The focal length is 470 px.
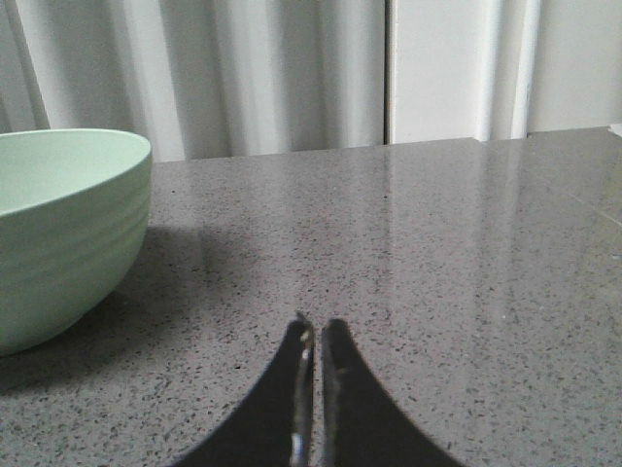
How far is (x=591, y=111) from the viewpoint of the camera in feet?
2.135

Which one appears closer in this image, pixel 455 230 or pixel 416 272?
pixel 416 272

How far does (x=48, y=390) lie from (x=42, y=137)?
7.78 inches

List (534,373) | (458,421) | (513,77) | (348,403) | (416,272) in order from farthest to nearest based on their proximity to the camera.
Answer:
1. (513,77)
2. (416,272)
3. (534,373)
4. (458,421)
5. (348,403)

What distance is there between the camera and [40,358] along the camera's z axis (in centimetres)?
26.0

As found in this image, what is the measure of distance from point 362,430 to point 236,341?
204 millimetres

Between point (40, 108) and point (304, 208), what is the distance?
400 mm

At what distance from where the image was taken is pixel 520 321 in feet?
0.883

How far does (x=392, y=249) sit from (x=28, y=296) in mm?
235

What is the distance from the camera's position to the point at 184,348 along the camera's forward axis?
26.1 cm

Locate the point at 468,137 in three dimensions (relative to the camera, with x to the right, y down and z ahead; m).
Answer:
(0.209, -0.116, 0.649)

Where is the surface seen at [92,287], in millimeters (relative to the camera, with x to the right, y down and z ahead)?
(-117, 34, 252)

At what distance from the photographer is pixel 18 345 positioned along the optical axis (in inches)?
9.74

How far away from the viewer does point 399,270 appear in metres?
0.328

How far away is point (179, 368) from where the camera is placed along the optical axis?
247mm

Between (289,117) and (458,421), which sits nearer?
(458,421)

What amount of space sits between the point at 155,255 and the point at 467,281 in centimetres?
23.1

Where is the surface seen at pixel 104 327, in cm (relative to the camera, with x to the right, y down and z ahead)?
(-12.5, 6.2, 28.5)

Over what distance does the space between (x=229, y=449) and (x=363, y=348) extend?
19.4cm

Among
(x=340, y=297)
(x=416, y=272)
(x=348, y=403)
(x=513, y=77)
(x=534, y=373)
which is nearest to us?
(x=348, y=403)

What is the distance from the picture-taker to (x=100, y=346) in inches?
10.54

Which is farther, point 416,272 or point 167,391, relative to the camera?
point 416,272

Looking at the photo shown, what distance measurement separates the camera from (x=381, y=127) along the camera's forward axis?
0.649 m
